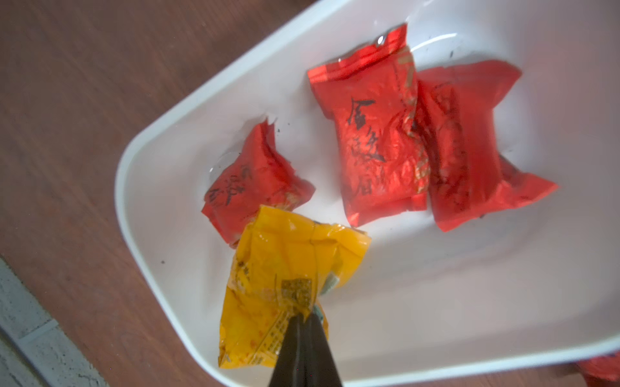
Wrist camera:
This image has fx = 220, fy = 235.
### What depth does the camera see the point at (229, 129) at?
Approx. 15 cm

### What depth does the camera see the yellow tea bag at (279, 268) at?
Approx. 9 cm

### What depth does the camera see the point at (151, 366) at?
Approx. 29 cm

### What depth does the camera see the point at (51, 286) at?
Approx. 29 cm

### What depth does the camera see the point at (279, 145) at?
Approx. 17 cm

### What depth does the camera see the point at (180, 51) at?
Approx. 17 cm

